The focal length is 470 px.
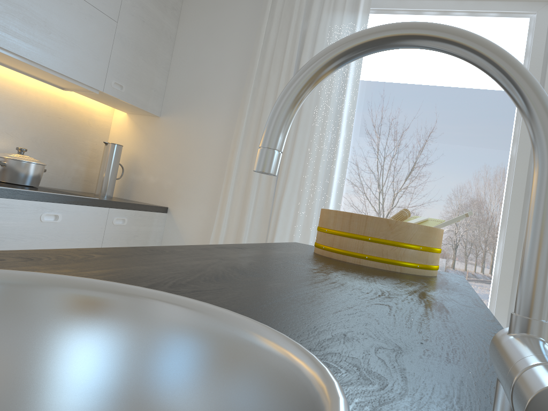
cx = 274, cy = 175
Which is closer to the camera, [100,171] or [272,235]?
[272,235]

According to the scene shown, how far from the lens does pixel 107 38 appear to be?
2.69 m

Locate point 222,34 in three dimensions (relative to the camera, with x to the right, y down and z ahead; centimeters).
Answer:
(-35, -95, 321)

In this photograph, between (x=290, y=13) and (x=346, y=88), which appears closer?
(x=346, y=88)

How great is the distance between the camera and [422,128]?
2.80 meters

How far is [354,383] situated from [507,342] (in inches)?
5.8

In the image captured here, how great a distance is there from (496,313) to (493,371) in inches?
94.2

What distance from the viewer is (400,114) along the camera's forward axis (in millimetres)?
2850

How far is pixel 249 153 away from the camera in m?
2.97

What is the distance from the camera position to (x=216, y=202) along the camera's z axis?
10.1ft

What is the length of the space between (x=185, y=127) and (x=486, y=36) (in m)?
1.95

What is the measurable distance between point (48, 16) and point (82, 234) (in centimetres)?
109

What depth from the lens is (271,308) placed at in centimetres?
52

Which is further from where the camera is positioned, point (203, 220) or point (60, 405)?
point (203, 220)

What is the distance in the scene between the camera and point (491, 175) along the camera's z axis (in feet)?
8.69

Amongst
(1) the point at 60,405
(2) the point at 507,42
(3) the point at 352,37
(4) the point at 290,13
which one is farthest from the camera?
(4) the point at 290,13

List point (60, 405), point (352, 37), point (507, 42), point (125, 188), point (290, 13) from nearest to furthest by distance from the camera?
1. point (352, 37)
2. point (60, 405)
3. point (507, 42)
4. point (290, 13)
5. point (125, 188)

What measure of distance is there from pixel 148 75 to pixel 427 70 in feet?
5.77

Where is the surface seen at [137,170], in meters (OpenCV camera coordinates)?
(-0.95, -0.04, 3.29)

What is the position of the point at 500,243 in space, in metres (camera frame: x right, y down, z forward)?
(1.23, 0.37, 2.58)

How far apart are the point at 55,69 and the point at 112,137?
1050 millimetres

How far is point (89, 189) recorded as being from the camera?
3284 mm

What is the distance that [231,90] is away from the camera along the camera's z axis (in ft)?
10.3
